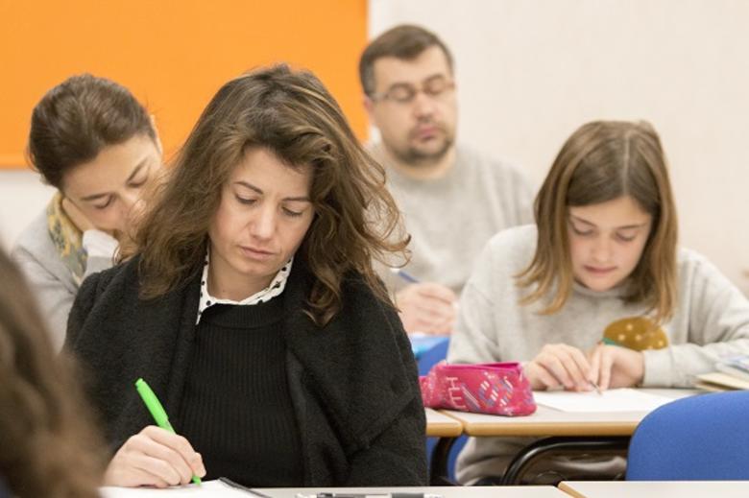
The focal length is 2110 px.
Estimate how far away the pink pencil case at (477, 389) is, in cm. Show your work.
Endpoints: (420, 390), (531, 390)
Real size ≈ 25.4 cm
Size in pixels = 531 - 420 = 111 px
Depth = focal length × real size / size in pixels = 2110 × 25.4 / 111 = 482.8 cm
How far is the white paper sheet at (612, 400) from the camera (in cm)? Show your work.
Endpoints: (536, 402), (675, 399)
Real size ≈ 33.5 cm
Size in pixels = √((675 - 536)² + (402 - 399)²) = 139 px
Depth = focal length × real size / size in pixels = 2110 × 33.5 / 139 = 508.5 cm
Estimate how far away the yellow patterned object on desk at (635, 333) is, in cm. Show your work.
Endpoints: (602, 335), (666, 335)
Real size ≈ 17.4 cm
Size in pixels = 666 - 602 = 64 px
Depth = focal length × real size / size in pixels = 2110 × 17.4 / 64 = 573.7 cm
